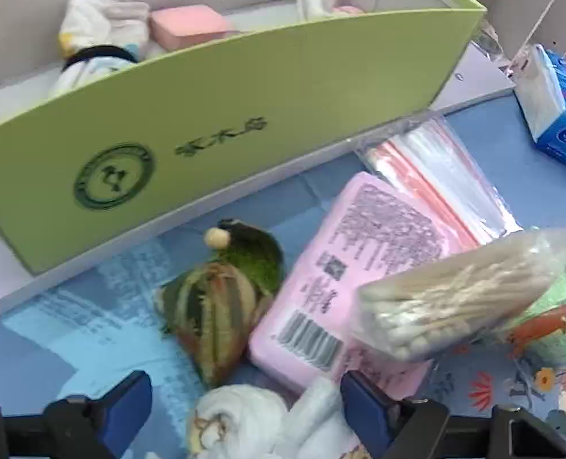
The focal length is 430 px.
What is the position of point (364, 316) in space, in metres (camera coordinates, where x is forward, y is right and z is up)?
(0.130, 0.026, -0.027)

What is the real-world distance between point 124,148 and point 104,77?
36 millimetres

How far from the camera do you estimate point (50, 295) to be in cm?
18.3

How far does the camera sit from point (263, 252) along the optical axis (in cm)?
18.9

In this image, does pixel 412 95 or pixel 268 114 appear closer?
pixel 268 114

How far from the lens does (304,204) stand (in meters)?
0.238

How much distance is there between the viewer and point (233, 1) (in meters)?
0.298

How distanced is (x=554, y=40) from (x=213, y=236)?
1.023m

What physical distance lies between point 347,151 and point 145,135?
0.471 ft

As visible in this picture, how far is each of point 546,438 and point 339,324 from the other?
10.8 centimetres

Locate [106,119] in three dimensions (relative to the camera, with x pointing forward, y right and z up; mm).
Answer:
(133, -59, 39)

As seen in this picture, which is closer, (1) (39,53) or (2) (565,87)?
(1) (39,53)

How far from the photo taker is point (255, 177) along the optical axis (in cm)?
22.4

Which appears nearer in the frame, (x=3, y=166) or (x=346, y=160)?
(x=3, y=166)

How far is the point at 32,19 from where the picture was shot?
20.7cm

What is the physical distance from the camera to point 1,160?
114 millimetres

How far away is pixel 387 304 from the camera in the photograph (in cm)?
12.6

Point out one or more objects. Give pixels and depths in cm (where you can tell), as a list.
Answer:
- pink pack (354,285)
- green-and-brown striped pouch (213,310): 16.0 cm
- green box (217,126): 17.4 cm
- pink sponge (188,25): 25.6 cm
